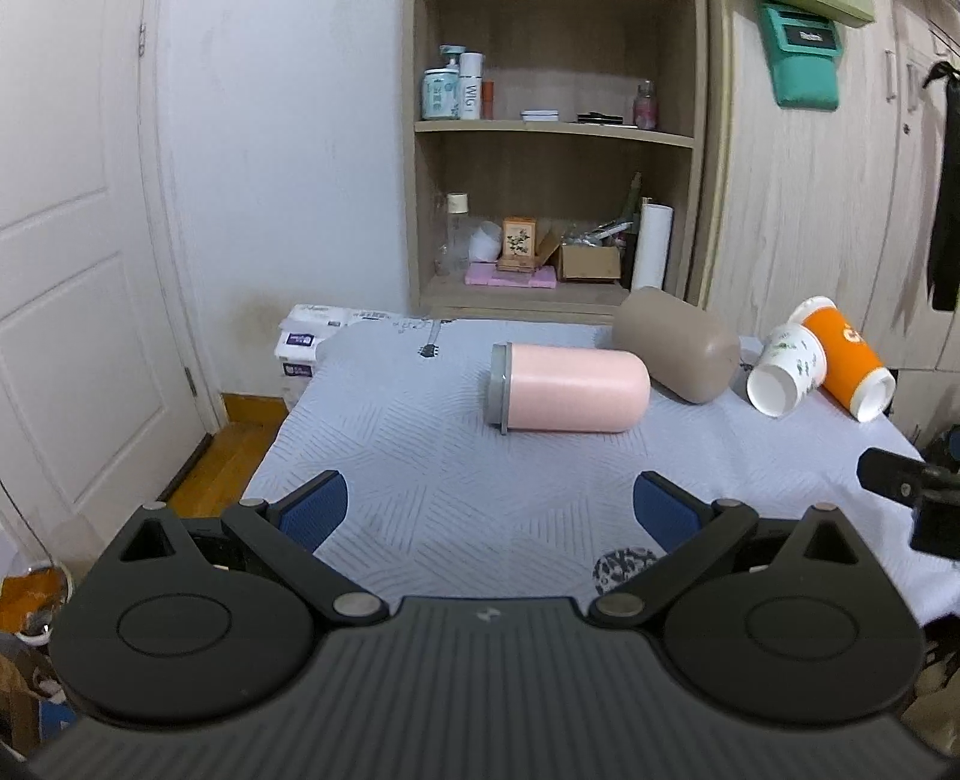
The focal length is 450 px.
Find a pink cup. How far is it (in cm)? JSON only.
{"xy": [570, 390], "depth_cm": 31.1}
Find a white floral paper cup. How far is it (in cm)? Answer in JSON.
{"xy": [786, 378], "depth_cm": 33.1}
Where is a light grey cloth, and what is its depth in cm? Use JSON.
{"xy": [420, 456], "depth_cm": 30.8}
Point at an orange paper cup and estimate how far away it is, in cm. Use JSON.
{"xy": [843, 366], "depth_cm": 35.2}
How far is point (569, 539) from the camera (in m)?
0.25
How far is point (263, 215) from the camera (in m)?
1.08
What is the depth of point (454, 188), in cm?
95.3
